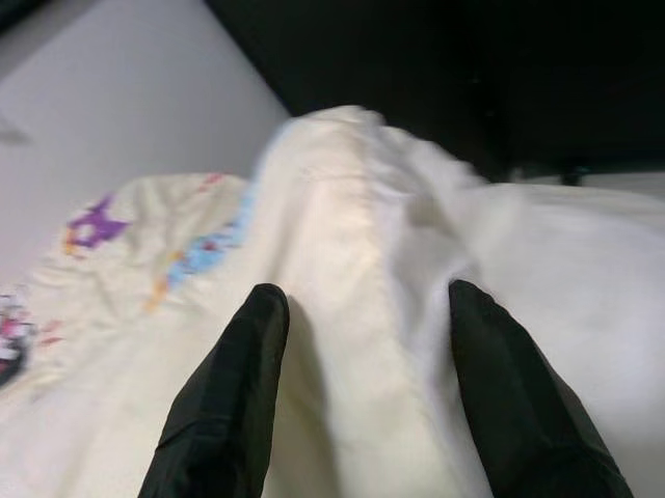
### In this picture, how far from the camera is the surface at (509, 322)?
approx. 8.0 cm

### Determine whether the surface at (162, 77) or the surface at (454, 212) is closer to the camera.
the surface at (454, 212)

### what is distance of the surface at (256, 26) to the camera
approx. 84.6 cm

### I need to know which of the surface at (36, 20) and the surface at (171, 266) is farther from the camera.
the surface at (36, 20)

### Could you work out the distance between the surface at (90, 82) and the surface at (171, 266)?
approx. 53.7 cm

### How far would I have to move to get from the surface at (162, 77) to the surface at (256, 26) in a straight line?
approx. 22.3 cm

### I'd like the distance from the camera to the surface at (90, 82).
approx. 83.1 cm

